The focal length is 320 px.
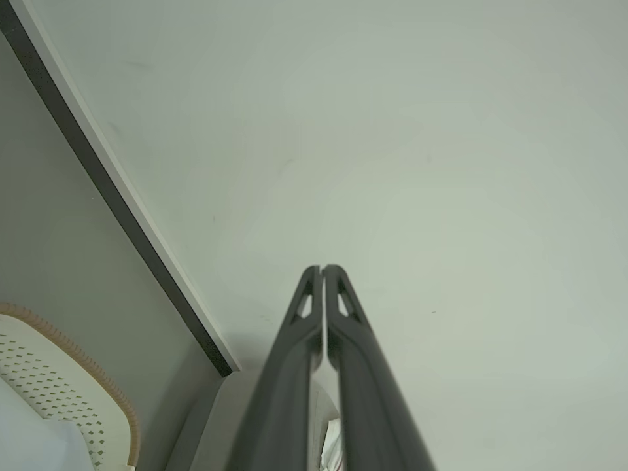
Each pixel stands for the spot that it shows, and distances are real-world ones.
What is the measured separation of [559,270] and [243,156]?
65.9 cm

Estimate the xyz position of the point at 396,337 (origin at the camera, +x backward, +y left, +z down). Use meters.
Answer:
(-0.769, -0.201, 0.249)

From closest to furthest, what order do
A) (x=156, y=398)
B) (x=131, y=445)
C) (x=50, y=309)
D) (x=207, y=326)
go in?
1. (x=131, y=445)
2. (x=50, y=309)
3. (x=156, y=398)
4. (x=207, y=326)

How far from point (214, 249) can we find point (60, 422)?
375mm

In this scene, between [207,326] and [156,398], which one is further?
[207,326]

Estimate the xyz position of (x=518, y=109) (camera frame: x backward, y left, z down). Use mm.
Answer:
(-494, -317, -196)

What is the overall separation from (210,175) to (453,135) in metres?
0.428

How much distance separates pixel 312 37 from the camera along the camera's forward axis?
0.471m

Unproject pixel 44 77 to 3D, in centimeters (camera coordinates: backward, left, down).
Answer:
(-51.7, 44.4, -26.1)

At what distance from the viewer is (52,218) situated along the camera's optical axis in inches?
20.56

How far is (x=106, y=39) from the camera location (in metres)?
0.490

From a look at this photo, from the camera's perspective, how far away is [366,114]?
519mm

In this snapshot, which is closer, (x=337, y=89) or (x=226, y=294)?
(x=337, y=89)

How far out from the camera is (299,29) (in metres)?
0.467

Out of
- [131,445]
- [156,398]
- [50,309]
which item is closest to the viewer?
[131,445]

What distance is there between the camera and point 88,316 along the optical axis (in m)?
0.548

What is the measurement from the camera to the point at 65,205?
0.549 meters

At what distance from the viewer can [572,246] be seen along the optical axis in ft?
1.969

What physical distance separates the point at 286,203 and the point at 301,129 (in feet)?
0.454

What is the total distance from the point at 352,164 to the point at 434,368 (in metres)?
0.592

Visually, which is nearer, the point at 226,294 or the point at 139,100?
the point at 139,100

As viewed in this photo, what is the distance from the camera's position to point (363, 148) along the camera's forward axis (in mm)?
547

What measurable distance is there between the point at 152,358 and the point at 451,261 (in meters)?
0.661
